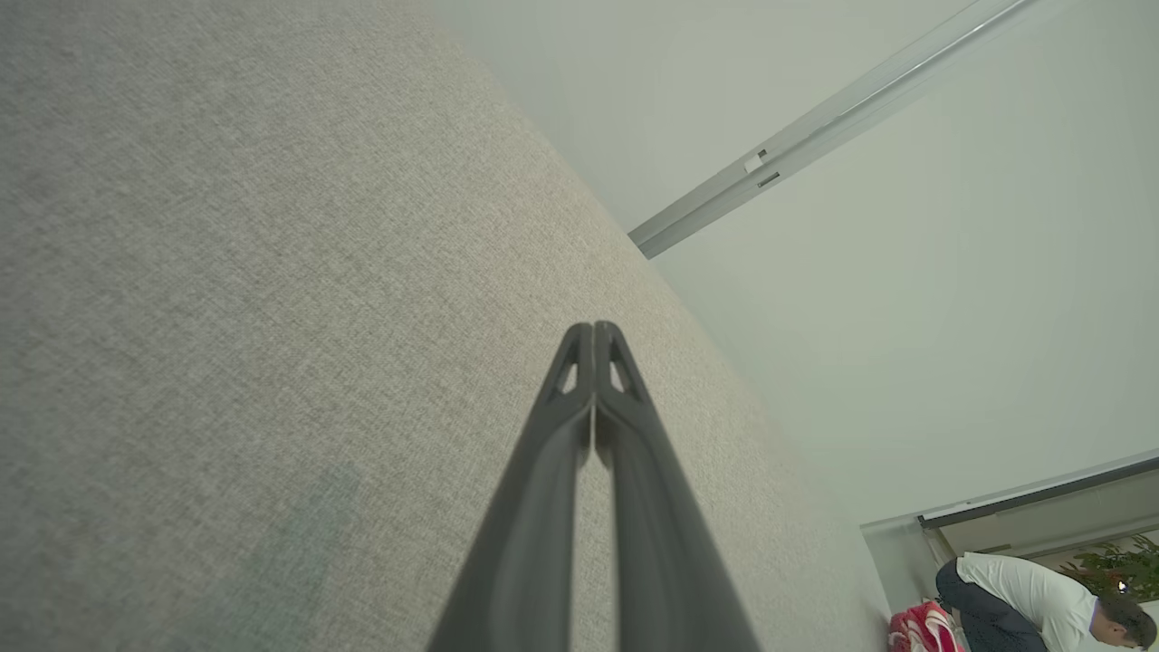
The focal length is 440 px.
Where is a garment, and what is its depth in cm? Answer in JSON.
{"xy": [920, 629], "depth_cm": 43.8}
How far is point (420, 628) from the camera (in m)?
0.139
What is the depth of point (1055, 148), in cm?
58.0
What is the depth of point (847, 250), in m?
0.729
